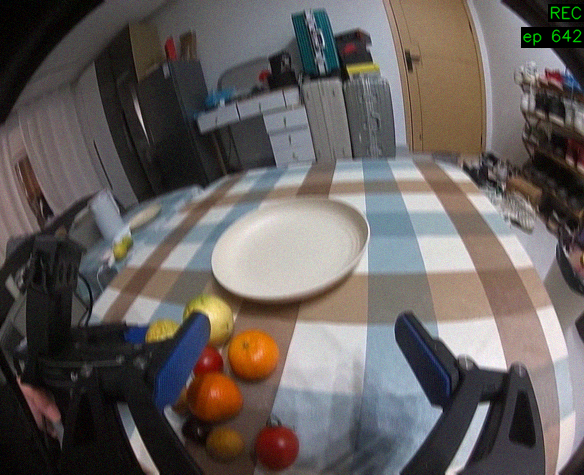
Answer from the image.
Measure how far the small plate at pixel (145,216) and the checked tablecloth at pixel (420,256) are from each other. My estimate is 99.8cm.
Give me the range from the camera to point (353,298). 21.5cm from the camera.
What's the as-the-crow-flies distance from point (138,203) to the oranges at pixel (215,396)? I get 328.4cm.
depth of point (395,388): The camera is 13.7cm from point (395,388).
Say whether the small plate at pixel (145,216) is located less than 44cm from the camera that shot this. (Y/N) N
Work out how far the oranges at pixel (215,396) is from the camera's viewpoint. Roughly 12.4cm.
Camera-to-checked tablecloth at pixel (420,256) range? Somewhere near 23.8cm.
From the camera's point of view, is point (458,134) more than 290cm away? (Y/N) N
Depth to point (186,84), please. I'd estimate 145.5cm.
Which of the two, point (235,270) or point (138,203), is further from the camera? Point (138,203) is the more distant one.
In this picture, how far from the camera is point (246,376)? 15.2cm from the camera.
